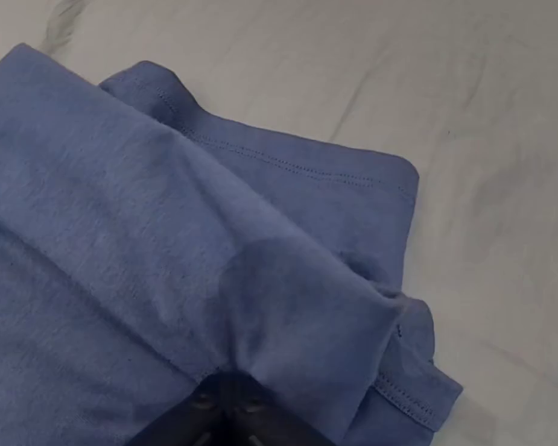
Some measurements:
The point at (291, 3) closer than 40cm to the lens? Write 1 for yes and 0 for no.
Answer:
1
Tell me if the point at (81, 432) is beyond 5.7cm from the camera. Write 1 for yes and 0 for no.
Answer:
1
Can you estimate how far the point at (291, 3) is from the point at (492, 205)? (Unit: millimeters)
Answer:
181mm
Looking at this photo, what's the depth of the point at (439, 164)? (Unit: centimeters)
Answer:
15.2cm
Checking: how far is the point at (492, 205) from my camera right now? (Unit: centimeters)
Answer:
14.4cm
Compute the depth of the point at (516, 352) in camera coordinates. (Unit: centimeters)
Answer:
11.8cm
